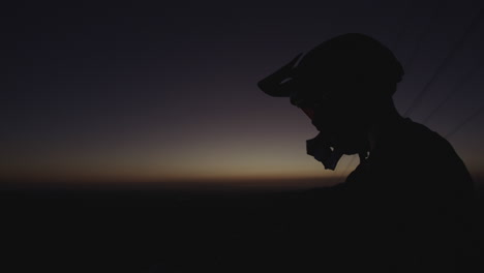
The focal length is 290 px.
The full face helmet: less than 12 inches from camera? No
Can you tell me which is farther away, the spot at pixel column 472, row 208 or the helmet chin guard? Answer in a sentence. The more distant is the helmet chin guard.
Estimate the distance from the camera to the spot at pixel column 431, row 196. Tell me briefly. Close to 16.8 inches.
